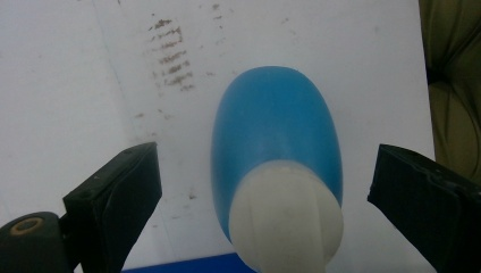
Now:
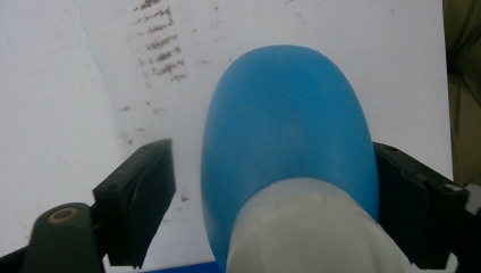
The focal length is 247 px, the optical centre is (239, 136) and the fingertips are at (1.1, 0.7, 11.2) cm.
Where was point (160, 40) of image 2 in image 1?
[171, 55]
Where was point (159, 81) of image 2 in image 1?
[170, 91]
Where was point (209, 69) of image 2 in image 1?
[214, 80]
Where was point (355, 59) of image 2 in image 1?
[344, 70]
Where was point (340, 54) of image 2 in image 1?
[331, 66]
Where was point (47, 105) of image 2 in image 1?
[70, 112]
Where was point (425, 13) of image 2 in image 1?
[406, 29]
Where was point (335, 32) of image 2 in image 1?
[325, 47]
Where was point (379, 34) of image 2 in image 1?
[365, 48]
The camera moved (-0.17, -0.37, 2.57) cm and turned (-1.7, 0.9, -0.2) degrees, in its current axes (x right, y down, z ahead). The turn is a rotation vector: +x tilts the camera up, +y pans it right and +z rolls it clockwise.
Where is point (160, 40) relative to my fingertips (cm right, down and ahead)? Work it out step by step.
In image 1: (171, 55)
Lens distortion: small
With the camera's turn undone = (171, 55) rotated by (1.7, -0.9, 0.2) degrees = (166, 46)
Disparity in x = 166 − 160 = 6 px, too small to triangulate
Depth ≈ 21.4 cm
Right of the camera = (x − centre x) × depth / focal length = (160 − 239) × 21.4 / 247 = -6.8 cm
Down from the camera = (y − centre y) × depth / focal length = (40 − 136) × 21.4 / 247 = -8.3 cm
Offset = (right, down, depth) − fingertips = (-6.8, -8.3, 21.4) − (1.1, 0.7, 11.2) = (-7.9, -9.0, 10.2) cm
Is that point where the fingertips would close? no
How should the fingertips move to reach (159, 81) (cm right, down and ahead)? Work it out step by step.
In image 1: (170, 91)
Lens distortion: small
With the camera's turn undone = (170, 91) rotated by (1.7, -0.9, 0.2) degrees = (166, 83)
Disparity in x = 166 − 159 = 7 px, too small to triangulate
Depth ≈ 22.1 cm
Right of the camera = (x − centre x) × depth / focal length = (159 − 239) × 22.1 / 247 = -7.2 cm
Down from the camera = (y − centre y) × depth / focal length = (81 − 136) × 22.1 / 247 = -4.9 cm
Offset = (right, down, depth) − fingertips = (-7.2, -4.9, 22.1) − (1.1, 0.7, 11.2) = (-8.3, -5.6, 10.9) cm
Is that point where the fingertips would close? no
